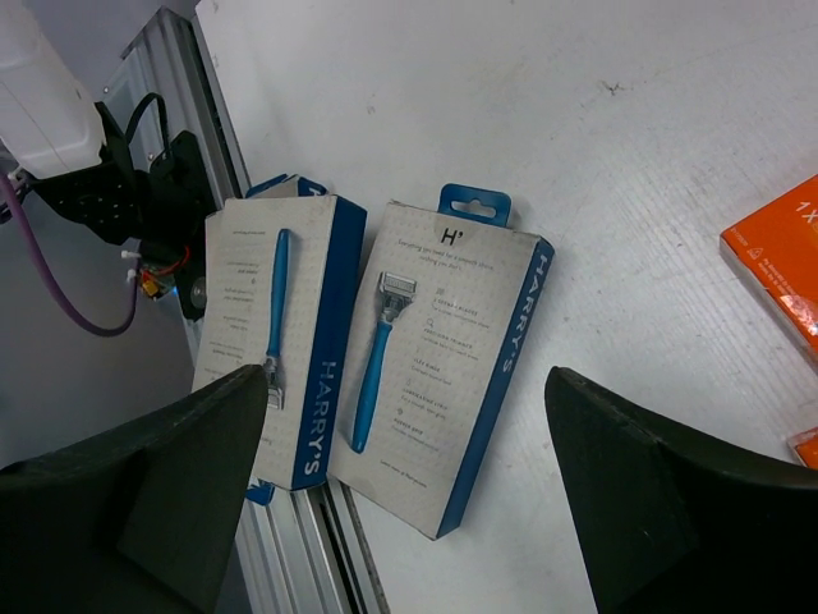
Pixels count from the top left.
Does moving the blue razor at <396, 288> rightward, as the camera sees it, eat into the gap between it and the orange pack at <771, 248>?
yes
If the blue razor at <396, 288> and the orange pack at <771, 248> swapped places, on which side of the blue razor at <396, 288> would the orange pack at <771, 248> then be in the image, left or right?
left
